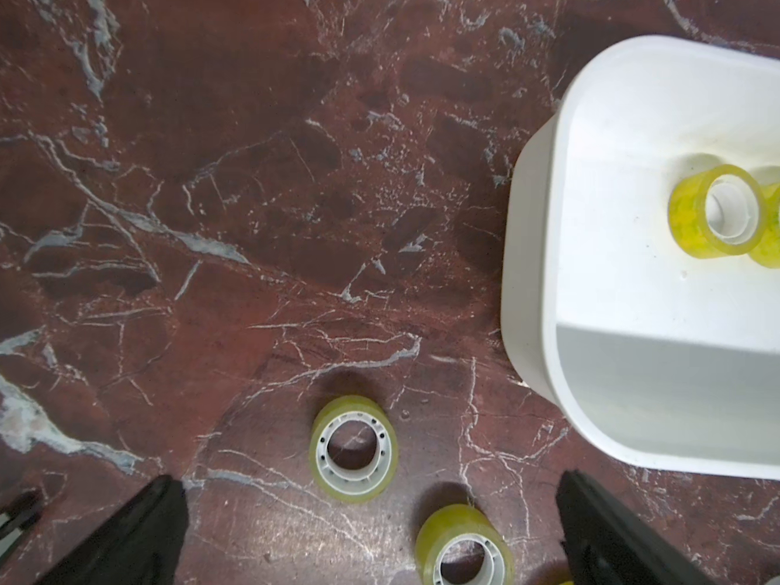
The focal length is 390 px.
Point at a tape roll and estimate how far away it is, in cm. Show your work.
Pixel: (432, 547)
Endpoints: (420, 576), (509, 549)
Span in pixels = √((509 − 420)² + (576 − 549)²) = 93 px
Actual span ≈ 4.5 cm
Depth = focal length × actual span ÷ span in pixels = 390 × 4.5 ÷ 93 = 18.9 cm
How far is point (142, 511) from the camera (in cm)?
8.0
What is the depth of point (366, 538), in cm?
20.0
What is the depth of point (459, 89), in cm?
22.1
